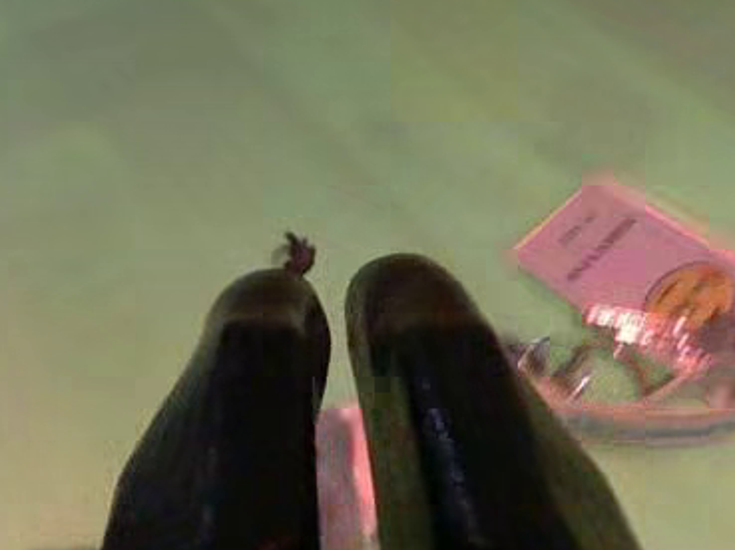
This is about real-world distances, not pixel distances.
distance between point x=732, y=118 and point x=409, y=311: 25.8 cm
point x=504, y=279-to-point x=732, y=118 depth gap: 5.2 cm
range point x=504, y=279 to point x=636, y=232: 4.7 cm
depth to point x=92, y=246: 25.1 cm
